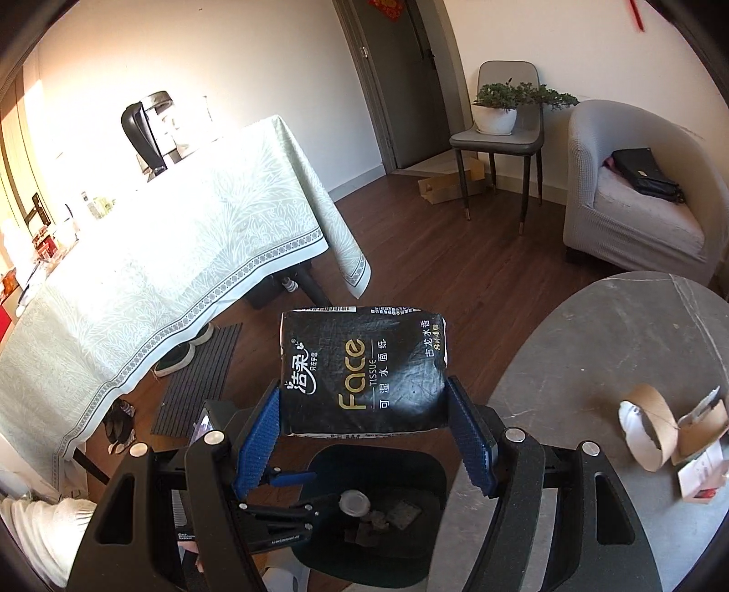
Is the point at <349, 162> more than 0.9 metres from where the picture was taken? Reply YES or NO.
YES
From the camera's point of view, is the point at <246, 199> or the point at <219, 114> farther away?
The point at <219, 114> is further.
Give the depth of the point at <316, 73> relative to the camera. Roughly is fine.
Around 1.43 metres.
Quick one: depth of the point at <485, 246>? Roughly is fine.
1.14 metres or so.
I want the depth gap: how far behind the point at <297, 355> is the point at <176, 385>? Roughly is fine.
Around 0.92 metres deeper.
